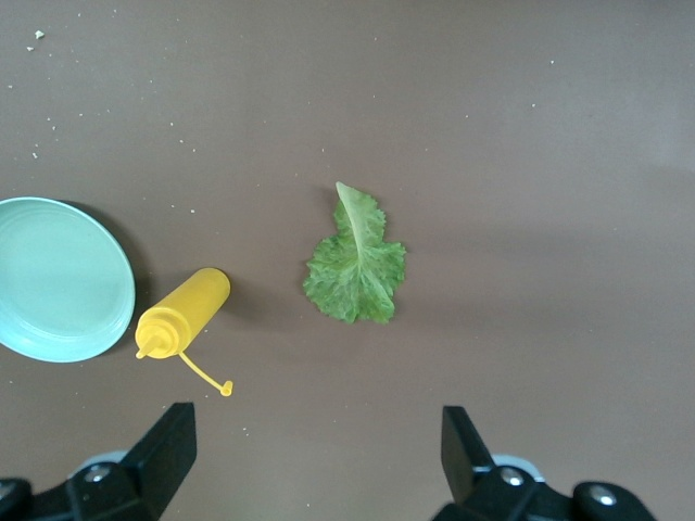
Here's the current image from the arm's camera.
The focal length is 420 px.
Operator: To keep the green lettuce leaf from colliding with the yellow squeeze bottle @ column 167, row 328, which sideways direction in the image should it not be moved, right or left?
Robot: left
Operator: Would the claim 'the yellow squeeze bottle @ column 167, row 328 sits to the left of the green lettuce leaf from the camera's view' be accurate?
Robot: yes
